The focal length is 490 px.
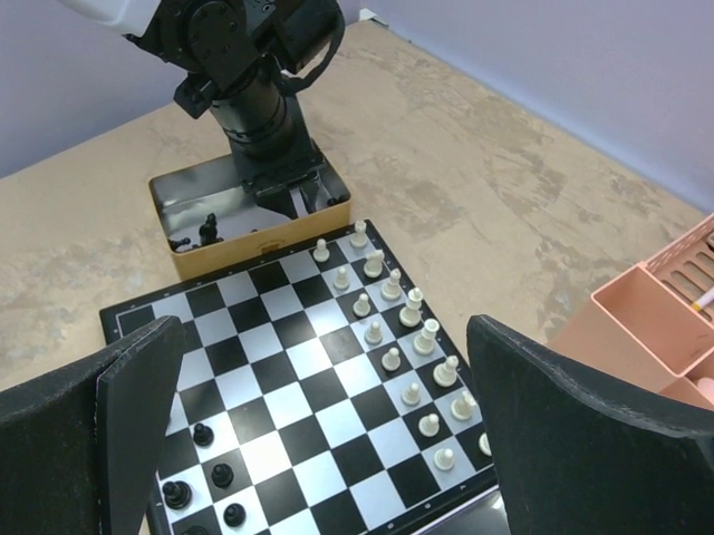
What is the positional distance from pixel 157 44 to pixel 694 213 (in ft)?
1.988

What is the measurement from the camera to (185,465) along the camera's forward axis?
0.359 m

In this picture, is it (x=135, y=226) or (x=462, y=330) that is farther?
(x=135, y=226)

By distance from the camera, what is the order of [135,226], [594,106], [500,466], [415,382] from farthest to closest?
[594,106] > [135,226] > [415,382] > [500,466]

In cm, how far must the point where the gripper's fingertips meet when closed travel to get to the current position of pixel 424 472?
27.1

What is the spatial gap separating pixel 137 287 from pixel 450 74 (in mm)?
538

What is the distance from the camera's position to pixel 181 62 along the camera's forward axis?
29.4 centimetres

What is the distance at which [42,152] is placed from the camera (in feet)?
1.926

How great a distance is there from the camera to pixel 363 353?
42.8 cm

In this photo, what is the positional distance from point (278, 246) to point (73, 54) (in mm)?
347

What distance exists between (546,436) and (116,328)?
41.3 cm

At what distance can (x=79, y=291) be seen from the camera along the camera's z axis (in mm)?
458

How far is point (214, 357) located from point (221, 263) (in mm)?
98

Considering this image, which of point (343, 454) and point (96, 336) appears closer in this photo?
point (343, 454)

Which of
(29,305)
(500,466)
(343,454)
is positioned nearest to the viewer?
(500,466)

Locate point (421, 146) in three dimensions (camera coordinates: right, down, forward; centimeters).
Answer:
(8.1, -15.4, 62.6)

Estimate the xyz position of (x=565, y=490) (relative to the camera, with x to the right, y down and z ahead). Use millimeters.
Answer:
(38, 41, 90)

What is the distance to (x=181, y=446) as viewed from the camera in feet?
1.203

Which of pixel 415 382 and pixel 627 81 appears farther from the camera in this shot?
pixel 627 81

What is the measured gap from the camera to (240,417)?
0.384 m

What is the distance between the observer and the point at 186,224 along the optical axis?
509 millimetres

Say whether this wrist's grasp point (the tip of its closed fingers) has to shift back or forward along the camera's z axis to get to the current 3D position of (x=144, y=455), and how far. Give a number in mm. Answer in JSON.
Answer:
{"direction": "back", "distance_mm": 35}

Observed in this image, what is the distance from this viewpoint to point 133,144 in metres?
0.588

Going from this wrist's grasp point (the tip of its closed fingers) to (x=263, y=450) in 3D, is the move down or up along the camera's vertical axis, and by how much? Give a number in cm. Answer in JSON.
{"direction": "down", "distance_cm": 12.5}

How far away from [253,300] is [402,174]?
0.828 feet

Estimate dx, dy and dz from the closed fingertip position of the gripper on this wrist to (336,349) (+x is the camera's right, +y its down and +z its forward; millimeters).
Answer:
(-8, 55, 279)

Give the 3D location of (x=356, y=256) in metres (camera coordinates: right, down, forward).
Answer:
(-0.001, -0.010, 0.491)
